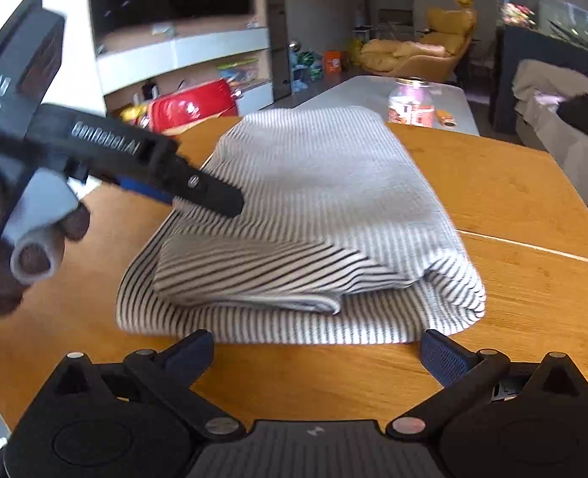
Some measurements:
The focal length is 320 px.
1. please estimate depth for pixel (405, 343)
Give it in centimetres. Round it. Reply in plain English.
Pixel (405, 343) appears at a camera distance of 15 cm.
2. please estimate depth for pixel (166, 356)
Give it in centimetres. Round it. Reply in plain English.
Pixel (166, 356) appears at a camera distance of 10 cm.
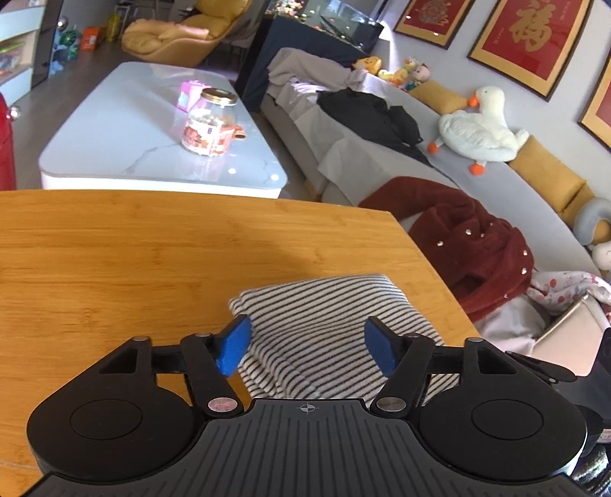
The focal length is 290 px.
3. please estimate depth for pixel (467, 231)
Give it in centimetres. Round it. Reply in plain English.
Pixel (467, 231) appears at a camera distance of 73 cm.
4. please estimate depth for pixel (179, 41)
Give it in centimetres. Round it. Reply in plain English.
Pixel (179, 41) appears at a camera distance of 140 cm.
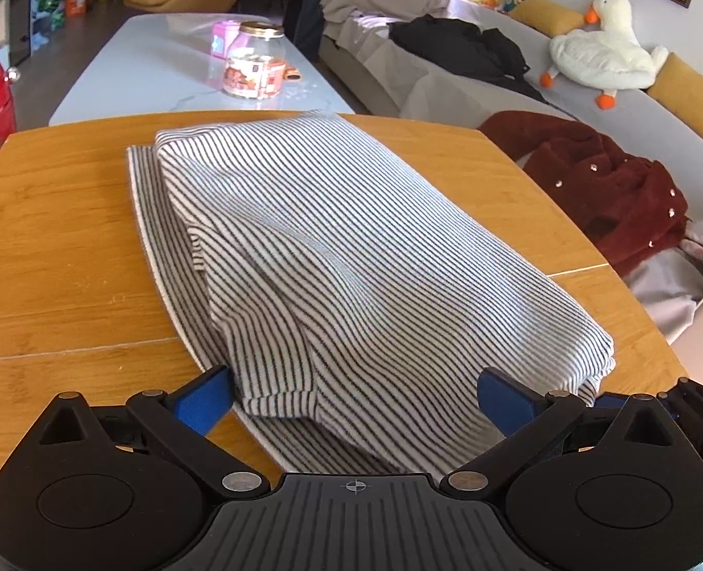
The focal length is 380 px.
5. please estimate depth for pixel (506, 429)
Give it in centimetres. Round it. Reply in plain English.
Pixel (506, 429) appears at a camera distance of 11 cm.
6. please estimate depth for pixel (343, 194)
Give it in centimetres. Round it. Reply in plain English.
Pixel (343, 194) appears at a camera distance of 22 cm.
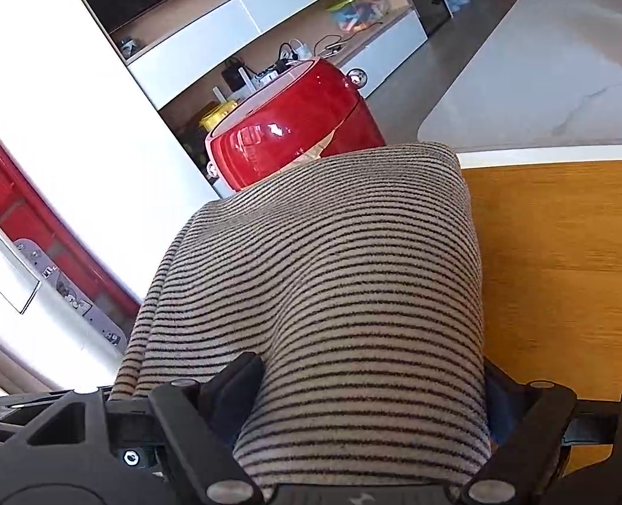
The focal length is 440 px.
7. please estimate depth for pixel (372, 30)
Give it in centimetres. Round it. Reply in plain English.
Pixel (372, 30) appears at a camera distance of 217 cm.
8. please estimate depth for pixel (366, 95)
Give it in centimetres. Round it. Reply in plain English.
Pixel (366, 95) appears at a camera distance of 209 cm.
